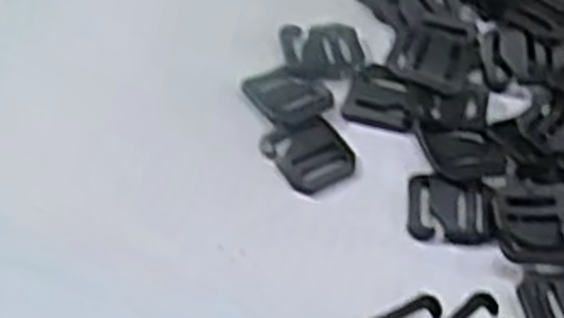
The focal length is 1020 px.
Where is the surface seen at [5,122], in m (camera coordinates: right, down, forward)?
(-0.116, -0.015, 0.424)

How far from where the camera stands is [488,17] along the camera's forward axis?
0.464 m

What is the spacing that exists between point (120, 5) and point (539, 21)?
0.621ft

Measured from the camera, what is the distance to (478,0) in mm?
474

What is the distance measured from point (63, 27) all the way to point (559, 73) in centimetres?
22.1

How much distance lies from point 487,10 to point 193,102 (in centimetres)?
14.6

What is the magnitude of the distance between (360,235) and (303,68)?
0.090 metres

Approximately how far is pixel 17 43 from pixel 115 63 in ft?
0.159

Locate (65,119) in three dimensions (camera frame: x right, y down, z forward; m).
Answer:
(-0.091, -0.017, 0.424)

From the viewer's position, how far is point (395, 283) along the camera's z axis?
0.381 meters

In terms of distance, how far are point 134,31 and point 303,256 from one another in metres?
0.141

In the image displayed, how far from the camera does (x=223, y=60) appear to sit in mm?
446

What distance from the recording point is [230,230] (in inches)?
15.48

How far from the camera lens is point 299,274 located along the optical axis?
0.382m

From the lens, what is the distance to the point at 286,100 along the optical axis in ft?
1.421

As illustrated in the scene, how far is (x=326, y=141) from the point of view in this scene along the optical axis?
41.9 centimetres

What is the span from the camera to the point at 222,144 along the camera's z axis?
0.417 metres

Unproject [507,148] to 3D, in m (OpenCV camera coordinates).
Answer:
(0.091, -0.004, 0.415)
